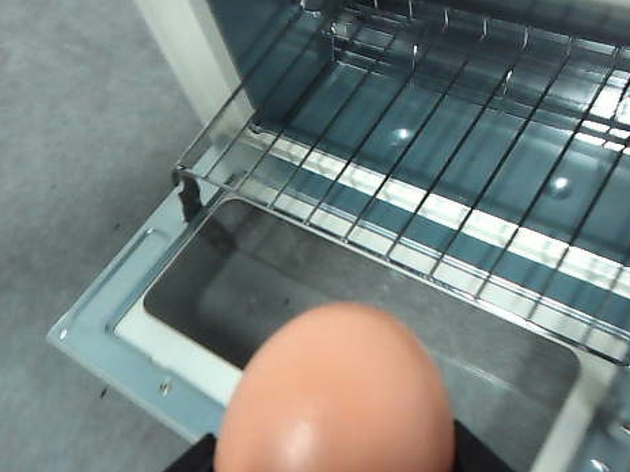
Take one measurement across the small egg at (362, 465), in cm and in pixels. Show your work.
True size ~ 3.9 cm
Opposite edges: (213, 465), (452, 465)
Apparent size = 452 - 213 = 239 px
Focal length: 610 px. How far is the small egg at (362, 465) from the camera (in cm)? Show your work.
Depth = focal length * true size / apparent size = 610 * 3.9 / 239 = 10.0 cm
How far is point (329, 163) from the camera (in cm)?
35.1
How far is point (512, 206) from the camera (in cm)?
34.8
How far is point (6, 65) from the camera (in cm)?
54.8
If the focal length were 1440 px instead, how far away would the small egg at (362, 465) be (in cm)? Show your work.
Depth = focal length * true size / apparent size = 1440 * 3.9 / 239 = 23.5 cm
